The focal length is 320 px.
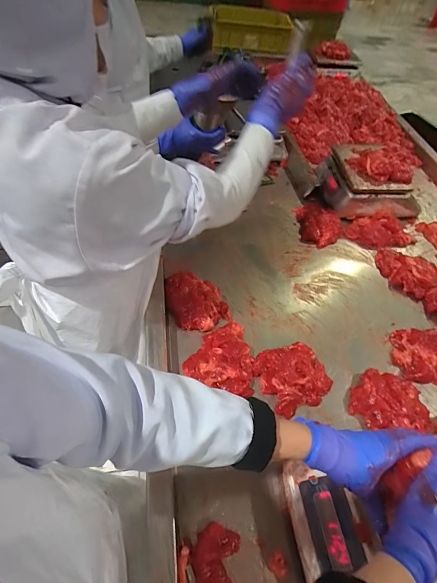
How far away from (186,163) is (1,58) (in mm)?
242

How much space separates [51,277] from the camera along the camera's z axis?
1.576ft

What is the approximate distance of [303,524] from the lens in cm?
46.3

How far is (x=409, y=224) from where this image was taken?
3.153 ft

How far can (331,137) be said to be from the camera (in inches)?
46.46

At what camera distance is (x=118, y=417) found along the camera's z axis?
11.39 inches

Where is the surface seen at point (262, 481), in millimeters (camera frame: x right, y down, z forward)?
(72, 314, 527)

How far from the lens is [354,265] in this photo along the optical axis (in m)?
0.85

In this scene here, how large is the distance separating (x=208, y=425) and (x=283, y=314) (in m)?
0.44

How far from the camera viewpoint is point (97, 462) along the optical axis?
11.96 inches

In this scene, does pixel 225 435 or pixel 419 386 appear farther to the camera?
pixel 419 386

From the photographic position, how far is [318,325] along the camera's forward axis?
735 mm

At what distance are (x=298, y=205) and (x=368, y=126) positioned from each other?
21.30 inches

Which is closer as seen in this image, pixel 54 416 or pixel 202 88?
pixel 54 416

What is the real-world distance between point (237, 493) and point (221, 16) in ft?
6.93

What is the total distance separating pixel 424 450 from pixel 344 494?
4.84 inches

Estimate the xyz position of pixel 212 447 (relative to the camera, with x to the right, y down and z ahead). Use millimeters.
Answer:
(-7, 166, 339)

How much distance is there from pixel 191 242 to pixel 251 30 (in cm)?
171.5

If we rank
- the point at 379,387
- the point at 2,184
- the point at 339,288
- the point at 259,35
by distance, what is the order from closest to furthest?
the point at 2,184 → the point at 379,387 → the point at 339,288 → the point at 259,35

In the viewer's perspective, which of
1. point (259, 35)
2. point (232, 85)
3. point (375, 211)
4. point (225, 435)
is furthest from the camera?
point (259, 35)

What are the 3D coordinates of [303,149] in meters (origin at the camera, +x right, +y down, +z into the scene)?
(0.308, -0.513, 1.152)

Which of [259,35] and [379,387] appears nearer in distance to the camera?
[379,387]

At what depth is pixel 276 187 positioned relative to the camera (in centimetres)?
101.7
